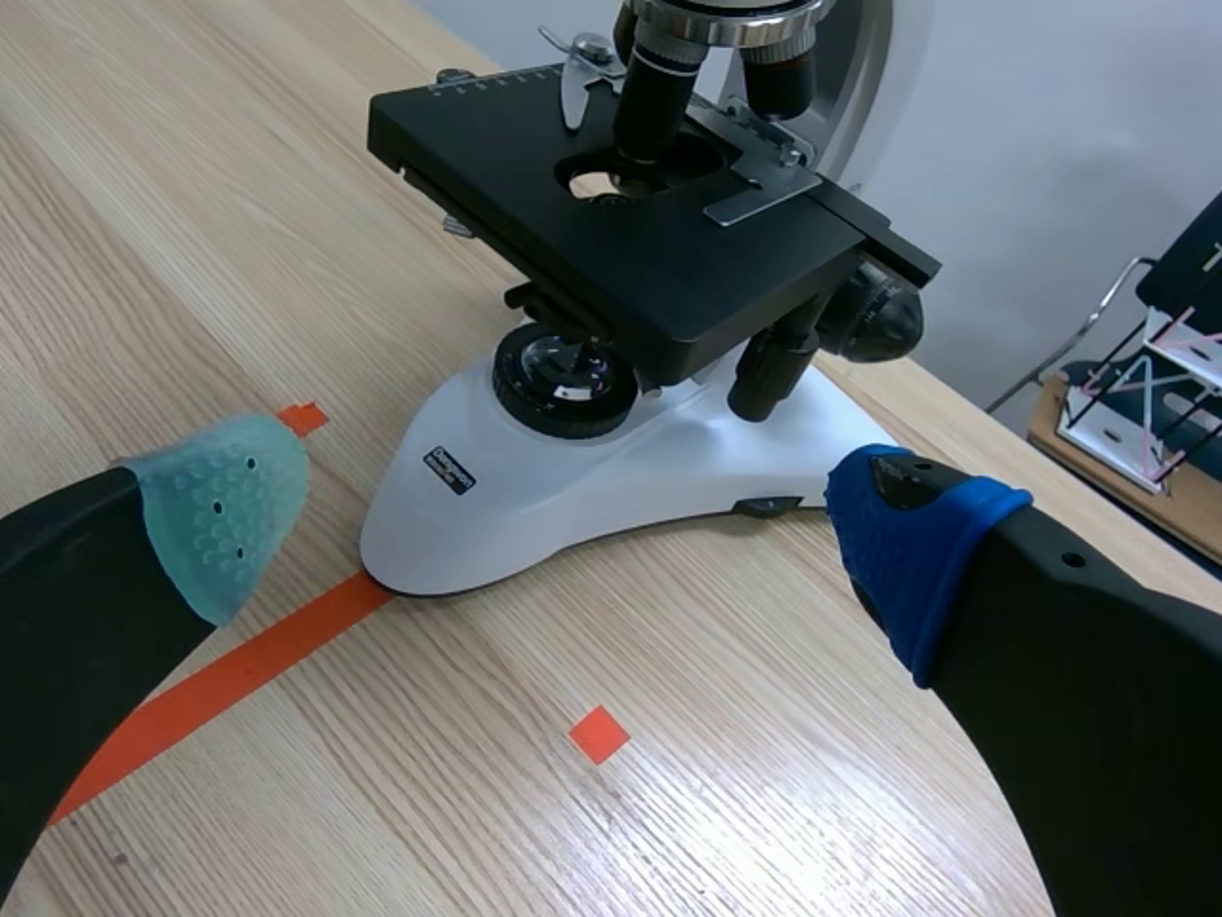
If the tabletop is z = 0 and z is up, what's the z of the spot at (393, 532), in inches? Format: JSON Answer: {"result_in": 1.3}
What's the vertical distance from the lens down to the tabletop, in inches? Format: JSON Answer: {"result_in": 12.2}
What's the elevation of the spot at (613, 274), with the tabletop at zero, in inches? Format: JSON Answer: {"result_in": 7.3}
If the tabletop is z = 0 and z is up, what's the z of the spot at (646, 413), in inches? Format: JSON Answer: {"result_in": 3.0}
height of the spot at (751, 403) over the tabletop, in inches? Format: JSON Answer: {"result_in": 3.9}
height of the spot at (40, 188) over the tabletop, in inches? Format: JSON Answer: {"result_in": 0.0}
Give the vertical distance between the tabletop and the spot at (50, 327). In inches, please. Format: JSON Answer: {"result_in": 0.0}
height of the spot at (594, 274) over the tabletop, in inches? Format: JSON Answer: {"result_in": 7.3}
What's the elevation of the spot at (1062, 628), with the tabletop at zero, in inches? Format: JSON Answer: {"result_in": 10.1}
